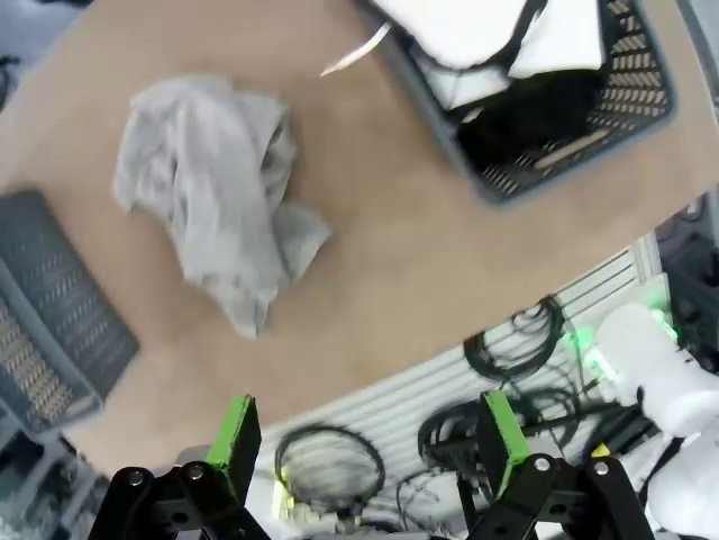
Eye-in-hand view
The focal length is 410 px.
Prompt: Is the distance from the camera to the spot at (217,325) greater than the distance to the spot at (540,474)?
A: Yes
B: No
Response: A: Yes

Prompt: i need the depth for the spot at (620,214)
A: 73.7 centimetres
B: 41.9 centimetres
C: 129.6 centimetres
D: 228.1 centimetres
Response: B: 41.9 centimetres

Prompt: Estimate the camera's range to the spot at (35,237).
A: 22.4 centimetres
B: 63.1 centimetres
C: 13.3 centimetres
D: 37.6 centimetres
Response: D: 37.6 centimetres

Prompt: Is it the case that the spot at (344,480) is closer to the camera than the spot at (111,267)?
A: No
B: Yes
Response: A: No

